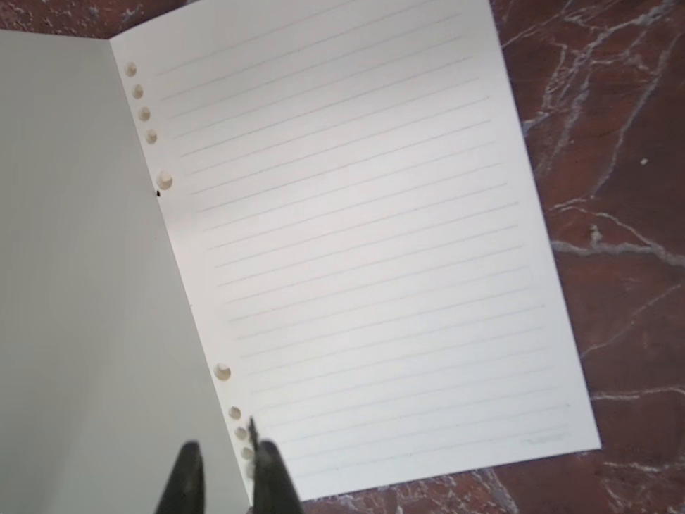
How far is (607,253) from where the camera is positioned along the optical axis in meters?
0.22

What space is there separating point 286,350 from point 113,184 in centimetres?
10.5

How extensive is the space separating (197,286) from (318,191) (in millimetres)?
69

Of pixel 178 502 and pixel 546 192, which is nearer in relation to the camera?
pixel 178 502

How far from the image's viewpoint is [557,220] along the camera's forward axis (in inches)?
8.54

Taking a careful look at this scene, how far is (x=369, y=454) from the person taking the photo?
23.6 cm

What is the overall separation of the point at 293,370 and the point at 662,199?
15.9 cm

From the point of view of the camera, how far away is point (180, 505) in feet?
0.25

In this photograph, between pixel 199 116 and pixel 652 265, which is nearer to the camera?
pixel 199 116

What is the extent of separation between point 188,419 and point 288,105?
127 mm

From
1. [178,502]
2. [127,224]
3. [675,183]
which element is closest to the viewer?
[178,502]

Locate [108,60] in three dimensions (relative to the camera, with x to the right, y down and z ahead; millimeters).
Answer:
(-99, -78, 178)

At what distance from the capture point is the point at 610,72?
205 millimetres

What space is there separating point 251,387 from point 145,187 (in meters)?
0.10

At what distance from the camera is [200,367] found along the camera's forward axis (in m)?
0.21

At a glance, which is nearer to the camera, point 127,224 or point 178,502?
point 178,502

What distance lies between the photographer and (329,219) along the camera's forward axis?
209 millimetres

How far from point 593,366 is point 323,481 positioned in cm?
12.4

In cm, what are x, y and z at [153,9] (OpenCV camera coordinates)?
(-8.1, -10.0, 18.3)

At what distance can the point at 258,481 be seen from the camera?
0.09m

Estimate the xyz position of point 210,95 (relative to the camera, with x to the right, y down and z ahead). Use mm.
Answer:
(-57, -65, 192)

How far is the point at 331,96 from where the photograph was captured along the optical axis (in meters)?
0.20

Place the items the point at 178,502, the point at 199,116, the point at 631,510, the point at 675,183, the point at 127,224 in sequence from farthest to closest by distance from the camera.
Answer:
the point at 631,510 → the point at 675,183 → the point at 199,116 → the point at 127,224 → the point at 178,502
